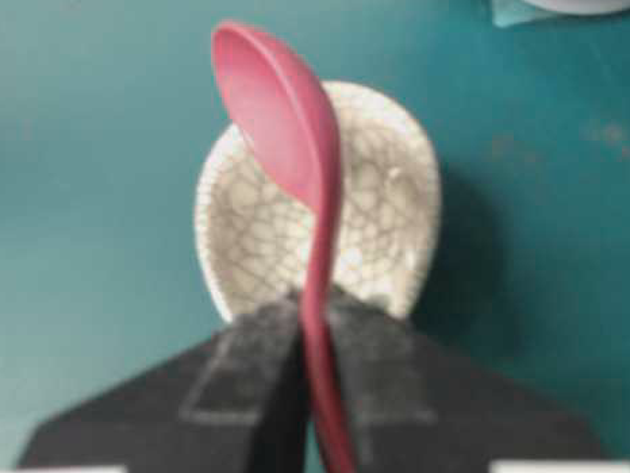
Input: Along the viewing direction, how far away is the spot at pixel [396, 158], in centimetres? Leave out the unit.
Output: 22.6
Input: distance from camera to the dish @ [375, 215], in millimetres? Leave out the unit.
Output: 234
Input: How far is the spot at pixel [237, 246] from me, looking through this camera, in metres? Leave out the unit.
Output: 0.226
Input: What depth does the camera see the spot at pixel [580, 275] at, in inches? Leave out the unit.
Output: 8.8
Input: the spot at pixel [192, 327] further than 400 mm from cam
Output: no
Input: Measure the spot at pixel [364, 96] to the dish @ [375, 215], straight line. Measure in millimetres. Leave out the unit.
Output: 31
